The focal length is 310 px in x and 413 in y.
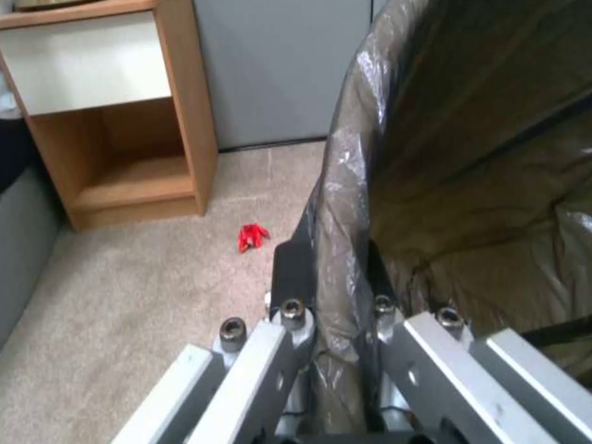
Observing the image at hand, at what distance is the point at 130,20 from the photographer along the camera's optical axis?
0.699 m

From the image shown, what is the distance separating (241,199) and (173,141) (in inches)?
14.52

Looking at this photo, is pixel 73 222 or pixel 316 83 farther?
pixel 316 83

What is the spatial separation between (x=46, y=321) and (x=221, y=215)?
46.6 centimetres

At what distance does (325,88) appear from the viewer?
113.9 cm

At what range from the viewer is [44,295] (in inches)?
30.50

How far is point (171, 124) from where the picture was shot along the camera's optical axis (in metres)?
1.148

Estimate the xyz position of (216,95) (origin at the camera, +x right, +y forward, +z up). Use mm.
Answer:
(-289, 1125, 344)

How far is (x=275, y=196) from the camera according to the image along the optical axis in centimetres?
99.7

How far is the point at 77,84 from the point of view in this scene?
752 millimetres

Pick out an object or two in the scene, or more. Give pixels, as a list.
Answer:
- brown bag (345,201)

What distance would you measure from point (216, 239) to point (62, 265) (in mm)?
421

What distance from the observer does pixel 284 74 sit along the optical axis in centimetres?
110.8

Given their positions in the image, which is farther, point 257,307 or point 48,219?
point 48,219

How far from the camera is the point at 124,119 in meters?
1.126

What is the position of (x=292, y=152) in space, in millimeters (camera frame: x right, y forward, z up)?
(-12, 1181, 198)

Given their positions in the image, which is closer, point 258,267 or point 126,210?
point 258,267

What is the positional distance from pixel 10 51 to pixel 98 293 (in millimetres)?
463
